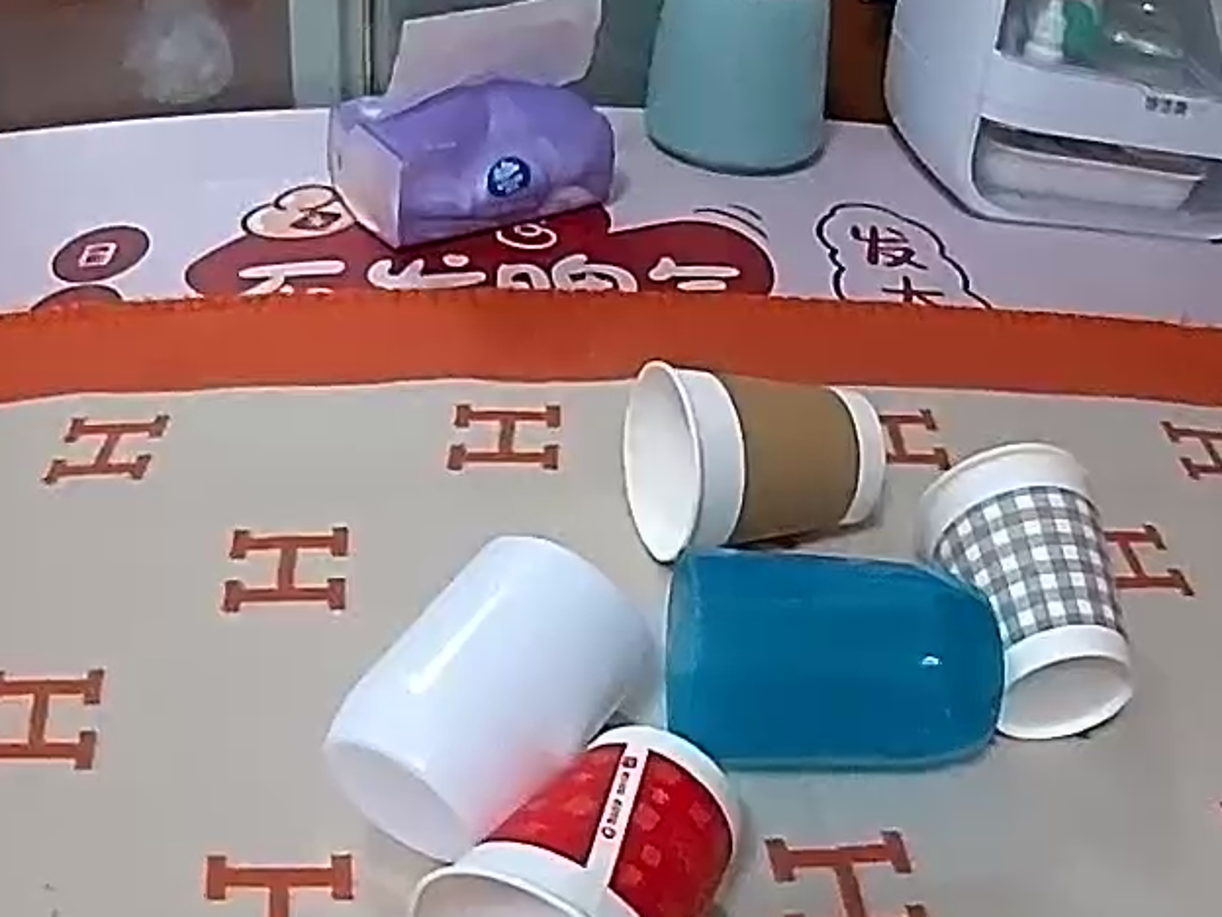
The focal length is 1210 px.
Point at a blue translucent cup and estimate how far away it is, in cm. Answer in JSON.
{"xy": [835, 663], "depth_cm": 36.2}
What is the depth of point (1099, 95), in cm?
61.7
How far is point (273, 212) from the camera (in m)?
0.64
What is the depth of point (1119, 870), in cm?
37.3
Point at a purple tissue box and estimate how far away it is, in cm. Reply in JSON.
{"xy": [472, 163], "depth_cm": 60.1}
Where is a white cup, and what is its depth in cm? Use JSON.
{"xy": [488, 692], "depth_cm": 34.2}
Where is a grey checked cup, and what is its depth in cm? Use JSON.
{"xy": [1027, 588], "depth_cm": 38.5}
